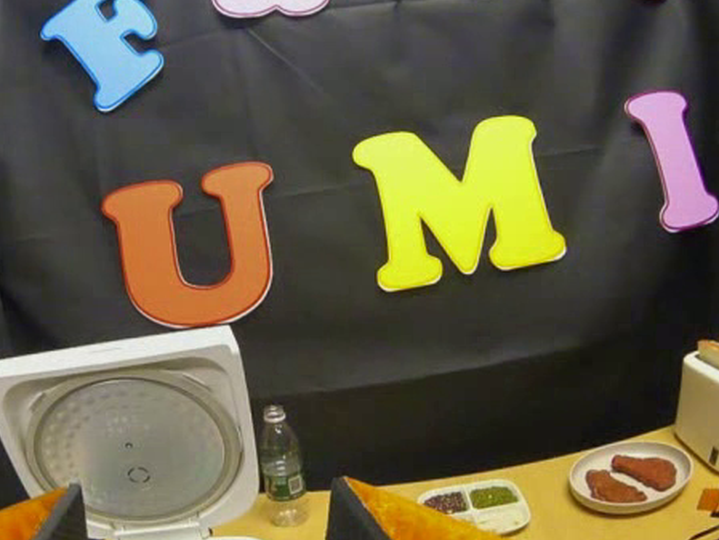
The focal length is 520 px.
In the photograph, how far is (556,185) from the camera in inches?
31.81

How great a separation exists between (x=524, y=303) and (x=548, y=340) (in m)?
0.084

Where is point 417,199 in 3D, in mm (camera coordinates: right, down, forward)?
(96, -126, 811)

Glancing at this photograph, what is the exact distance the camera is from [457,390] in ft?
2.642

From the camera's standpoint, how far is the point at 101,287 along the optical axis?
801mm

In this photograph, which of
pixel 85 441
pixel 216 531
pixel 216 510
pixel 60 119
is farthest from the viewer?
pixel 60 119

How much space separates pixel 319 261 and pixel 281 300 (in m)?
0.093

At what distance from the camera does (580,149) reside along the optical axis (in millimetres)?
806

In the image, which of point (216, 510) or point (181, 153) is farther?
point (181, 153)

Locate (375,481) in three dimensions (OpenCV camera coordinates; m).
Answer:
(0.046, 0.400, 0.801)

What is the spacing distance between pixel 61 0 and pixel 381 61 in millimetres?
666

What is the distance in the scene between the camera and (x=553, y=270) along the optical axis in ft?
2.661

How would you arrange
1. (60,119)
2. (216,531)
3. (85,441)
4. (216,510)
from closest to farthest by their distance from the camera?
(85,441)
(216,510)
(216,531)
(60,119)

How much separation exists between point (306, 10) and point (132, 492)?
867 millimetres

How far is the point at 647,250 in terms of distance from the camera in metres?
0.813

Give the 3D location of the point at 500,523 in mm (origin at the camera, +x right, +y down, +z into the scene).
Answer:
(197, 345, 549)

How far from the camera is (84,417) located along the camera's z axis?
0.359 metres

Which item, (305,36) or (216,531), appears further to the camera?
(305,36)

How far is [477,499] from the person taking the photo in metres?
0.621

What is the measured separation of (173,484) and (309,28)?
813 millimetres

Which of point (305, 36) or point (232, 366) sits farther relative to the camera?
point (305, 36)

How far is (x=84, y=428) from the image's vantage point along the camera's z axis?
1.188ft

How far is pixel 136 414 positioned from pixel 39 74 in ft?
2.715
